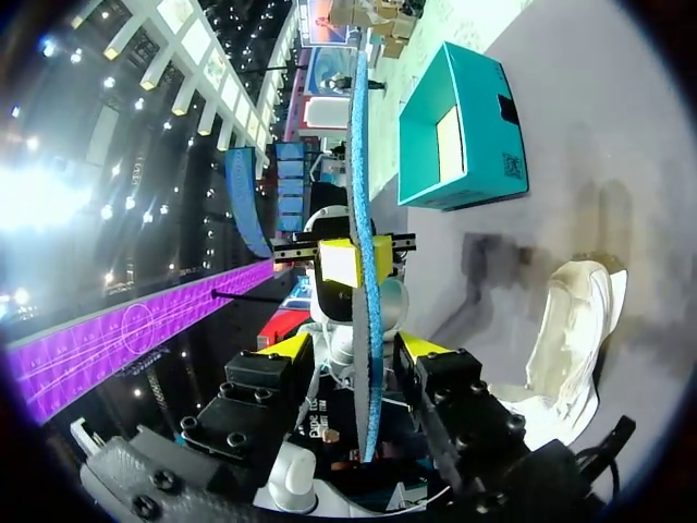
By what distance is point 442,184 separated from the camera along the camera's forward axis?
37.4cm

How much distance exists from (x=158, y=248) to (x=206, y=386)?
478.2 cm

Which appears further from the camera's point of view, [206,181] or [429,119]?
[206,181]

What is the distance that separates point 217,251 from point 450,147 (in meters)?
8.469

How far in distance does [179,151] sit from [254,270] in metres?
5.016

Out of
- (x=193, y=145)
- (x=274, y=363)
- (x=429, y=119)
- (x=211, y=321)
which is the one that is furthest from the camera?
(x=211, y=321)

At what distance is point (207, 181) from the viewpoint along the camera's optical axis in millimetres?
6157

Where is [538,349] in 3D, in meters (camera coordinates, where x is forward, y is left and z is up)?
(0.187, -0.216, -0.115)

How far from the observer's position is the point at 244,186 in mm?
7099

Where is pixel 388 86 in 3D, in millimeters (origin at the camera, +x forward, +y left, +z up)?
(4290, -795, 3764)

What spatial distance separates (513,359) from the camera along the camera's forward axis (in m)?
0.312

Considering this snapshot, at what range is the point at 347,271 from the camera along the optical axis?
0.130m

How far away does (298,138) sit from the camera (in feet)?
24.475

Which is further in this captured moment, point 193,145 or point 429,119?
point 193,145

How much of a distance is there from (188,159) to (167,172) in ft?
3.072

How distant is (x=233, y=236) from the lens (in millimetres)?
7835

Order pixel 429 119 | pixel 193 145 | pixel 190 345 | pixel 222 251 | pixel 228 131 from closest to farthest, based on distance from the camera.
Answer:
1. pixel 429 119
2. pixel 193 145
3. pixel 190 345
4. pixel 228 131
5. pixel 222 251

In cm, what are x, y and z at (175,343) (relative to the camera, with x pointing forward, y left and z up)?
(502.8, 536.3, -280.5)

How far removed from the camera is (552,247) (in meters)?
0.256

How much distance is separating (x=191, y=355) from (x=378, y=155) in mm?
8290

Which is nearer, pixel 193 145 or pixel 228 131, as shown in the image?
pixel 193 145

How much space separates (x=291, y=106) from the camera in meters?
7.124

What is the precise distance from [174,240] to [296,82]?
6926 millimetres
